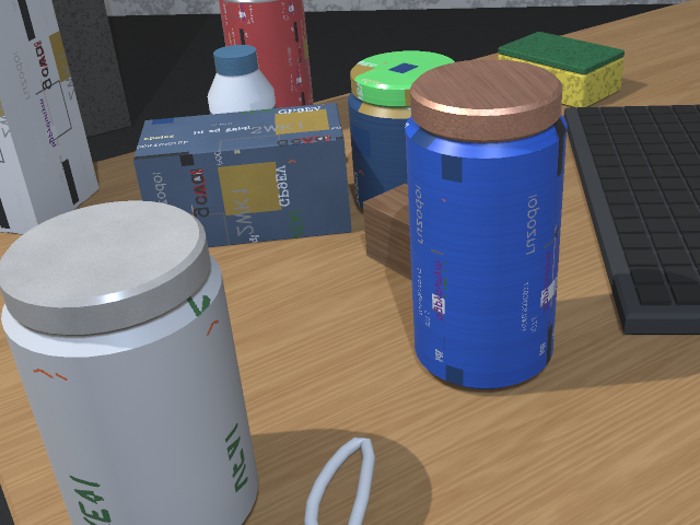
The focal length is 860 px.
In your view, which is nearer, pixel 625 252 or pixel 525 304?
pixel 525 304

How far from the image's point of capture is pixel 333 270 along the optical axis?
543 mm

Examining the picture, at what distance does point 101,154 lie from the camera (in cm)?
245.1

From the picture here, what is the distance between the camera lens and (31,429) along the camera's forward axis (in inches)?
17.20

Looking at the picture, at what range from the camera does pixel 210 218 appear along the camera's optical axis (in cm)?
56.8

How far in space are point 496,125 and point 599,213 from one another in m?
0.221

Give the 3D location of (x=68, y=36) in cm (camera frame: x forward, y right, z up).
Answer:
(241.2, -77.5, 62.2)

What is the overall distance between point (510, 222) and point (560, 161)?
36mm

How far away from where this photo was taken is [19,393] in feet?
1.517

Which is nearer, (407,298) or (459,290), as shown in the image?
(459,290)

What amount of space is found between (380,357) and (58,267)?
0.669ft

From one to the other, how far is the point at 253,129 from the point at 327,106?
0.058 meters

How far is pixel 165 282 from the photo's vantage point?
11.65 inches

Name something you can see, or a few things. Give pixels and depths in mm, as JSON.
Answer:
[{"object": "sponge", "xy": [571, 65], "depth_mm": 726}, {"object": "jar", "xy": [485, 219], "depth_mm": 377}]

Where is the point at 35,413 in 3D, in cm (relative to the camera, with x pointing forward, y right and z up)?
(32.6, -11.7, -5.6)

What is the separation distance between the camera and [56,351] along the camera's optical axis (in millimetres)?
295

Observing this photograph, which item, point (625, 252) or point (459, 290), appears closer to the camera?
point (459, 290)

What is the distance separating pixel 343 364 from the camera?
0.461 metres
